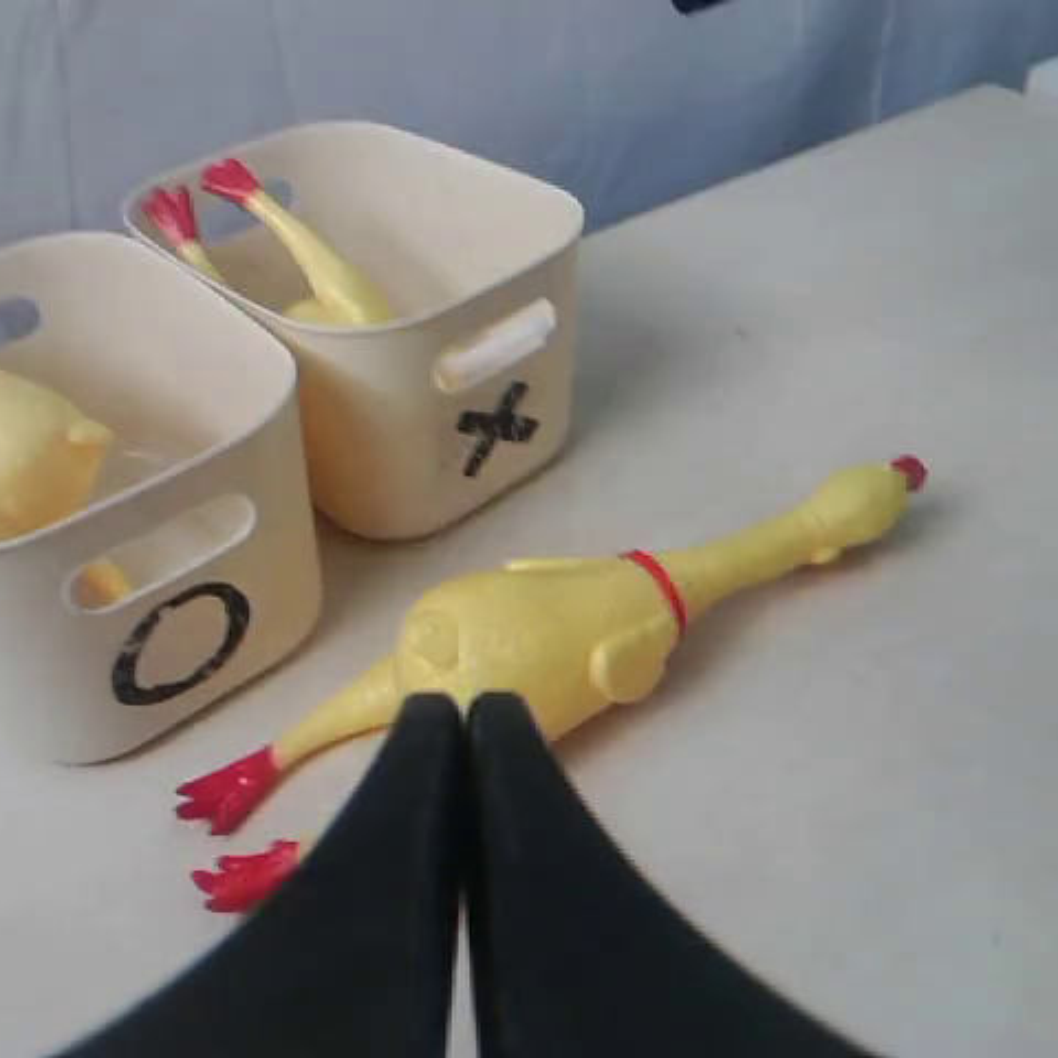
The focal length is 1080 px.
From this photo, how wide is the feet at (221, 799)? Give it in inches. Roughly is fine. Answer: Just about 1 inch.
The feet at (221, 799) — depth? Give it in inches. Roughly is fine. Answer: 18 inches.
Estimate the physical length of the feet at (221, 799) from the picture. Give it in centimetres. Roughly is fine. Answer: around 4 centimetres
